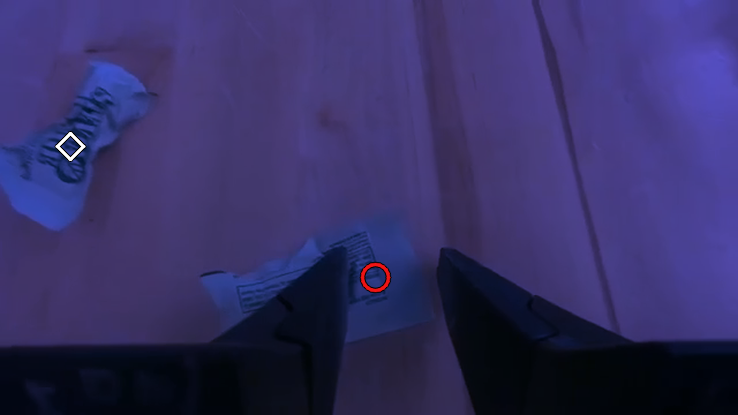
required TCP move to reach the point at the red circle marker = left: 0.8 centimeters, down: 0.1 centimeters, back: 0.3 centimeters
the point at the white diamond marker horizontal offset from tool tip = left: 9.8 centimeters
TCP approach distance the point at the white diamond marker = 1.4 centimeters
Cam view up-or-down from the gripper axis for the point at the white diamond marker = up
